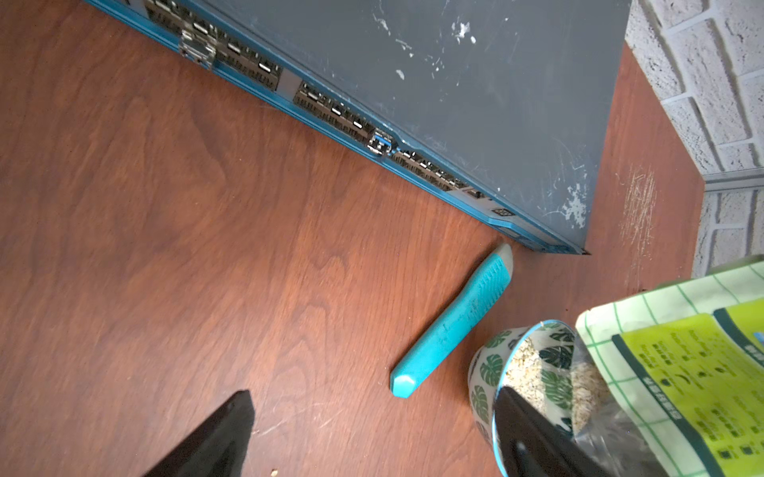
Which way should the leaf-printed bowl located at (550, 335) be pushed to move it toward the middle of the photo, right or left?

Left.

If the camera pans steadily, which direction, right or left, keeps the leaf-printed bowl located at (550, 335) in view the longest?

Right.

